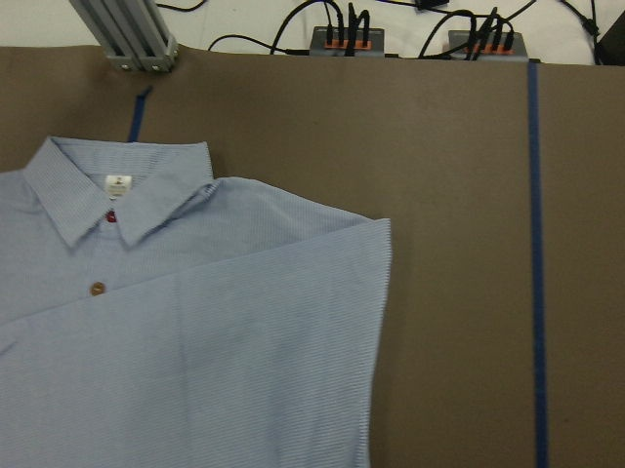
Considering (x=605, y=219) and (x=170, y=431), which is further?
(x=605, y=219)

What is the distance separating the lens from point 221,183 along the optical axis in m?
0.435

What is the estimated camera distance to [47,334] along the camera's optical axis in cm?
40.6

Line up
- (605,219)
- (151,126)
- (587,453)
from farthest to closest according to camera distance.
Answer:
(151,126) → (605,219) → (587,453)

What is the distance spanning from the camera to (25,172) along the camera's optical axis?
0.450m

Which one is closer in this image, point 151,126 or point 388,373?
point 388,373

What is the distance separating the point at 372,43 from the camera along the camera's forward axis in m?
0.566

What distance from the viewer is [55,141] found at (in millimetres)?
461

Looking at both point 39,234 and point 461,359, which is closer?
point 461,359

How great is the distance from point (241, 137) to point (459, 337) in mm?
281

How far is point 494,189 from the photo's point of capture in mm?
429

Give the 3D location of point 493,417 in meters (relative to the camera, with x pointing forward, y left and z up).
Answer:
(0.373, -0.149, -0.153)

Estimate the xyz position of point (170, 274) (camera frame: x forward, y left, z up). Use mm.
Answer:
(418, 133, -39)

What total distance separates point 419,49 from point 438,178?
24.6cm

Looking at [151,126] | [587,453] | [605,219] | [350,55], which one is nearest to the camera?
[587,453]

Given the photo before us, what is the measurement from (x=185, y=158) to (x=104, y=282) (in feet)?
0.453

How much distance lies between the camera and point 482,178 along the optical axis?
1.418 feet

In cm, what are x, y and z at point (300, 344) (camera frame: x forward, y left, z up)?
(39.3, 1.2, -9.8)

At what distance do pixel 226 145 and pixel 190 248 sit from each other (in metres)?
0.110

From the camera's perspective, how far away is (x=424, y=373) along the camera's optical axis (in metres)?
0.385

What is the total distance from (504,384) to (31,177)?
481 mm

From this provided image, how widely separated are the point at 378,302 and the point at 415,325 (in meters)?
0.039

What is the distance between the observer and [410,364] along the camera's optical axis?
1.272ft
